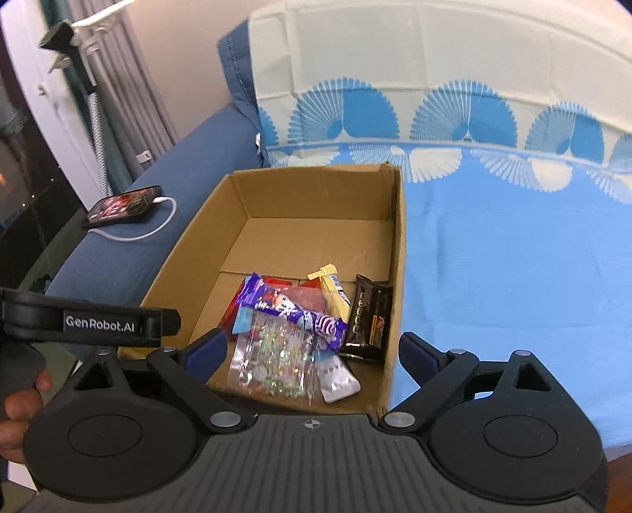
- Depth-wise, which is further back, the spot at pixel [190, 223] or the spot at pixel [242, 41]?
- That's the spot at pixel [242, 41].
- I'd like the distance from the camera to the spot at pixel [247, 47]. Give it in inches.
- Its depth is about 21.3 in.
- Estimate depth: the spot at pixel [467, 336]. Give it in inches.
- About 13.1 in from the camera.
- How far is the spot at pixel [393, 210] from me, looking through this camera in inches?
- The spot at pixel [393, 210] sits about 17.3 in away.
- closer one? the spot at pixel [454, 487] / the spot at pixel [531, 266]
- The spot at pixel [454, 487] is nearer.
